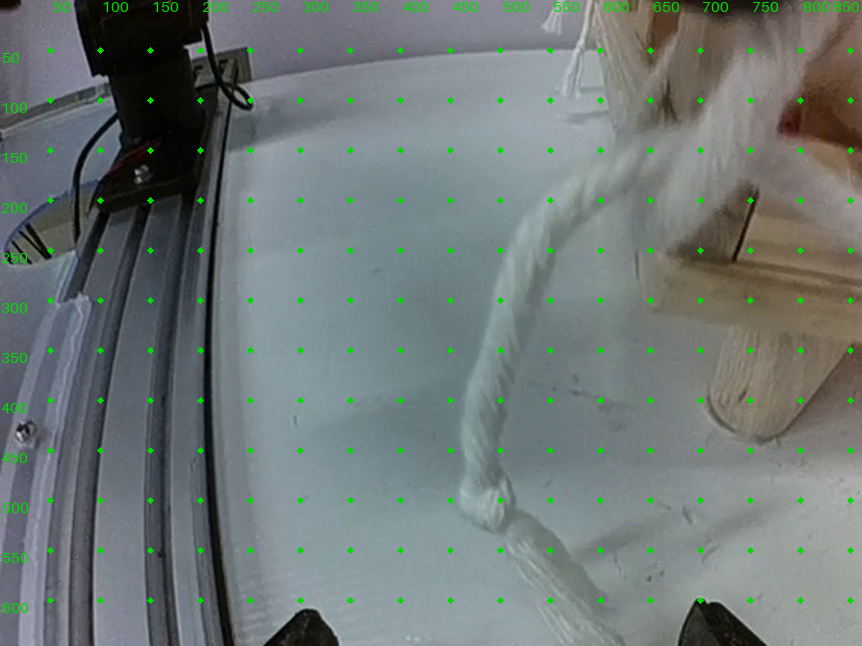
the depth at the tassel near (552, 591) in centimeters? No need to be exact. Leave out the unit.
16
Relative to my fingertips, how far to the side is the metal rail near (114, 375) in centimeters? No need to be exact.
left: 16
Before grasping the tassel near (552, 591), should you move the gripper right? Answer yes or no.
Yes
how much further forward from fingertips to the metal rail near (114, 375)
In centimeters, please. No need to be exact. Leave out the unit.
11
